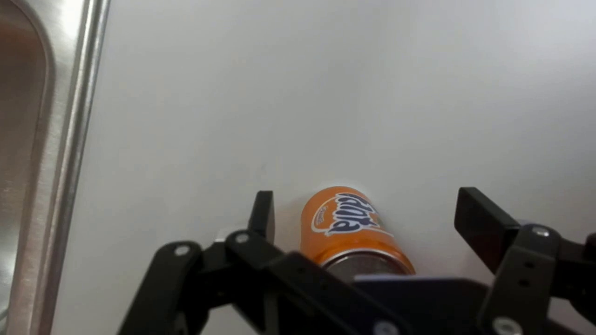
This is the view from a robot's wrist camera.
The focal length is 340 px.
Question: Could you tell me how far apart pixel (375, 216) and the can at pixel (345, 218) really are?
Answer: 29 millimetres

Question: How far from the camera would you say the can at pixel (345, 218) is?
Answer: 193 millimetres

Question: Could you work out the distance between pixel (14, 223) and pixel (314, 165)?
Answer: 230 millimetres

